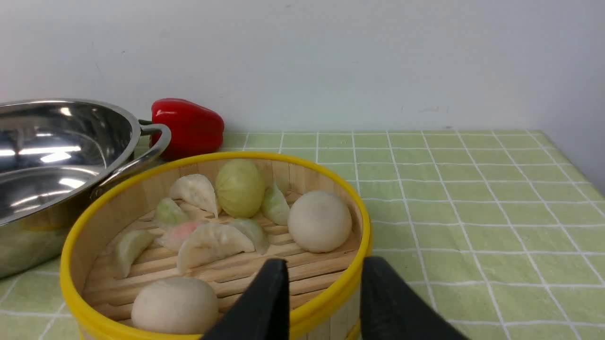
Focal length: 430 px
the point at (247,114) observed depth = 59.9 cm
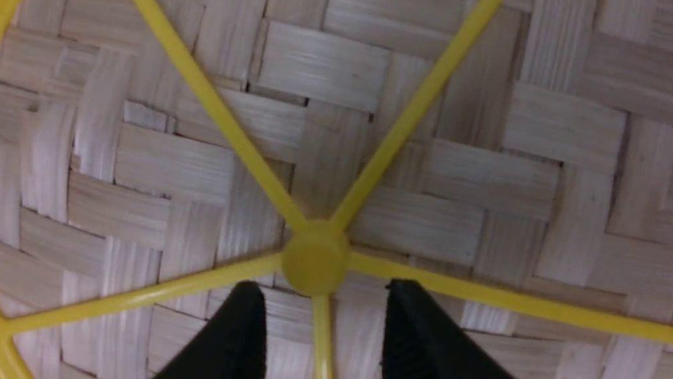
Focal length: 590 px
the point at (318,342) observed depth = 14.3 cm
